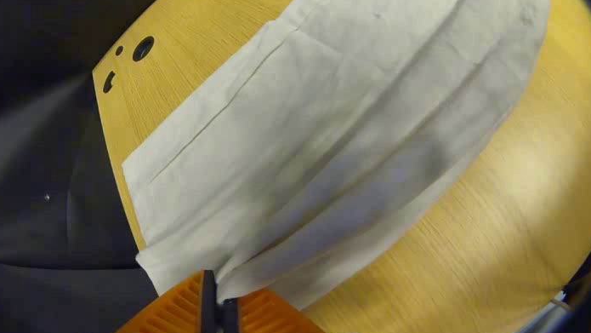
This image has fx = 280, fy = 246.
[request] what is distance of the trousers at 341,97 to the camera
[reply] 20.4 cm or so.
[request] Depth to the black cloth wall at 16,97, please.
[reply] Depth: 30.2 cm.
[request] Depth estimate for point 223,49, please.
[reply] 28.4 cm, roughly.
